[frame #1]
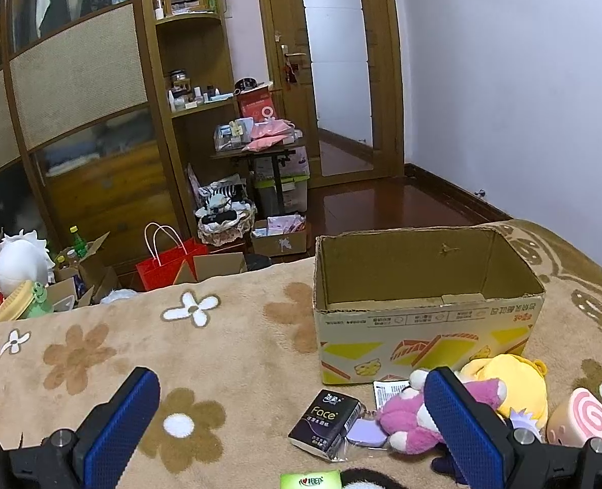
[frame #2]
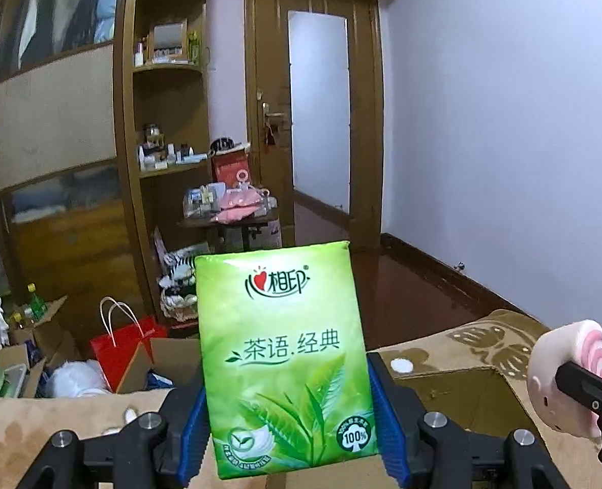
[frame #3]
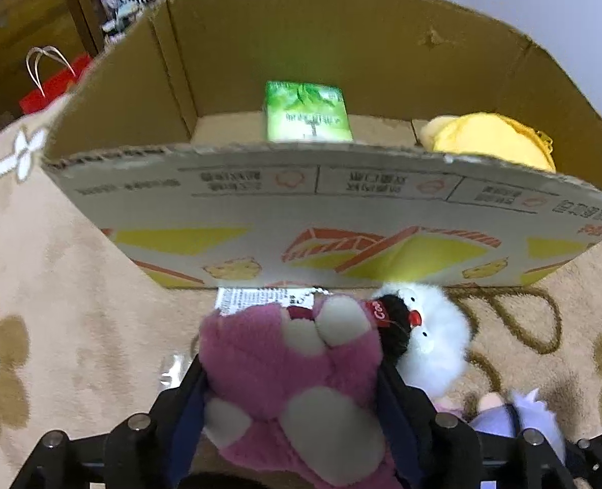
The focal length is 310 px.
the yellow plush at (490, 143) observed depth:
0.156 metres.
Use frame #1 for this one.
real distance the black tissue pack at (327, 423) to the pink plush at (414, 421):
0.080 metres.
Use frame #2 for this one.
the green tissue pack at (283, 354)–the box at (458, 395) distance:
0.304 metres.
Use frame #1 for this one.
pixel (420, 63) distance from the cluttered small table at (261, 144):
1.404 metres.
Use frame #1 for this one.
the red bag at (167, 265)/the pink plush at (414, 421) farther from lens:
The red bag.
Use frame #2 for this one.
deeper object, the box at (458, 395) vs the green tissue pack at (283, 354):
The box.
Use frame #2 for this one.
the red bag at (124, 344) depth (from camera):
0.739 metres.
